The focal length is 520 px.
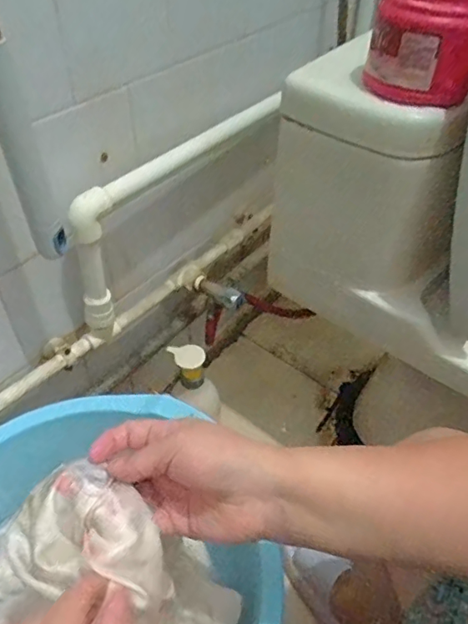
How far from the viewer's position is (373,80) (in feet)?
1.595

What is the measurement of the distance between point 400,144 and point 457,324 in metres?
0.225

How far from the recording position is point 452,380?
604mm

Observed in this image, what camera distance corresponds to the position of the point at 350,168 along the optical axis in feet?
1.766

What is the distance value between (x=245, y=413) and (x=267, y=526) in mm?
709

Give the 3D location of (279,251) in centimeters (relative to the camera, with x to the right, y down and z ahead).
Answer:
(6.0, -7.9, 66.9)

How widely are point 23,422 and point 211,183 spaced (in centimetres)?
51.5

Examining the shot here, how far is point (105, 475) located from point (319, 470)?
13.7 cm

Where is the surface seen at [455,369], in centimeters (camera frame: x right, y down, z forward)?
(25.1, 6.5, 58.6)

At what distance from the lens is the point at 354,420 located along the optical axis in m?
0.946

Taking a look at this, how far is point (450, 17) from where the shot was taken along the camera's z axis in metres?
0.425

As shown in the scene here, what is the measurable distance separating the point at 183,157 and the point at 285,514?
481 mm

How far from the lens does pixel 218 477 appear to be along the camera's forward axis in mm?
318

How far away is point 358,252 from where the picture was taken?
60.8 centimetres

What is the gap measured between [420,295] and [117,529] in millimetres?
434

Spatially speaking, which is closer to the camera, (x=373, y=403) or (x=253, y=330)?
(x=373, y=403)

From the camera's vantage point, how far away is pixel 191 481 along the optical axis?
32.2 centimetres

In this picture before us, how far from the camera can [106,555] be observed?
31.1 centimetres

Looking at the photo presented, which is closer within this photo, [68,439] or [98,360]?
[68,439]

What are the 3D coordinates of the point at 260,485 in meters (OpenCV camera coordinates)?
(0.016, 0.106, 0.318)

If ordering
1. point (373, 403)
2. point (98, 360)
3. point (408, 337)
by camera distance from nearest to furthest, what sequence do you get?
1. point (408, 337)
2. point (98, 360)
3. point (373, 403)

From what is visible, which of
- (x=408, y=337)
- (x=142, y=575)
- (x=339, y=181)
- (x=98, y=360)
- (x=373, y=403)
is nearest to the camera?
(x=142, y=575)

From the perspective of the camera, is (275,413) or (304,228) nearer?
(304,228)
